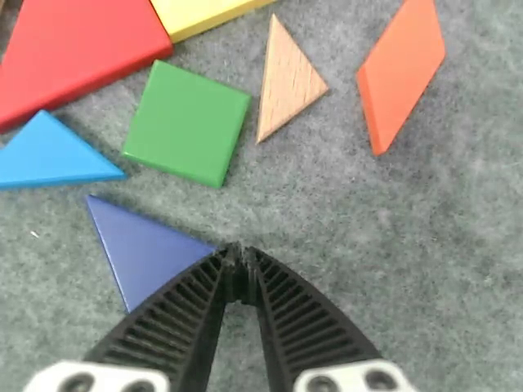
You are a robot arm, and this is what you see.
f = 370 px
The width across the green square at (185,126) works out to 3 centimeters.
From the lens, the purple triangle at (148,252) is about 12 centimeters away.
